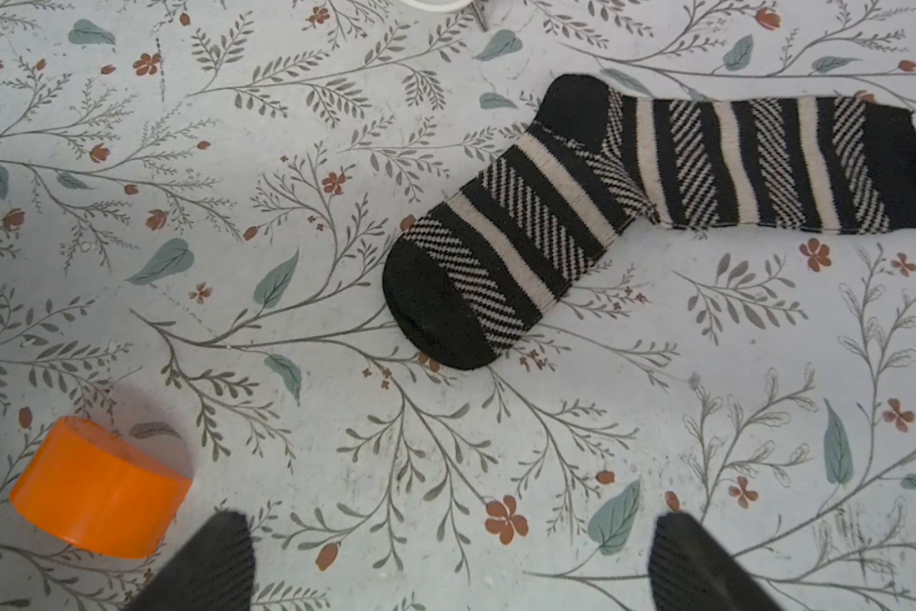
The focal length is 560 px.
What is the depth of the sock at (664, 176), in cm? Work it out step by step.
Physical size ≈ 29.9 cm
Edges: (385, 264), (888, 106)
Size in pixels = √((888 - 385)² + (264 - 106)²) = 527 px
Distance from the camera = focal length × physical size / size in pixels = 560 × 29.9 / 527 = 31.8 cm
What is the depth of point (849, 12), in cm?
36.3
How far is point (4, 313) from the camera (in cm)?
28.6
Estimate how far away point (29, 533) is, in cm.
25.0
